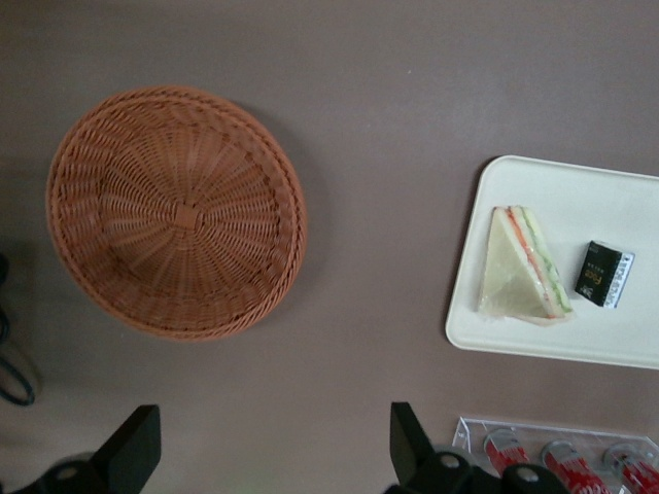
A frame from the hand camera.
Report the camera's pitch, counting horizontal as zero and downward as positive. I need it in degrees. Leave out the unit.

74

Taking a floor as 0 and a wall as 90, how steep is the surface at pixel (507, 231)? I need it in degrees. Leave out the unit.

2

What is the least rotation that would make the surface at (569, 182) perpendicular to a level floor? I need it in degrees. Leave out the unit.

89

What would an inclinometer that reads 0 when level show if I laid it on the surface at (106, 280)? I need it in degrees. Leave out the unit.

58

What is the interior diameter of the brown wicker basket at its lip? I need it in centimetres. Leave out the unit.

27.2

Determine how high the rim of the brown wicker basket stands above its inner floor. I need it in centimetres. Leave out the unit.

4.6

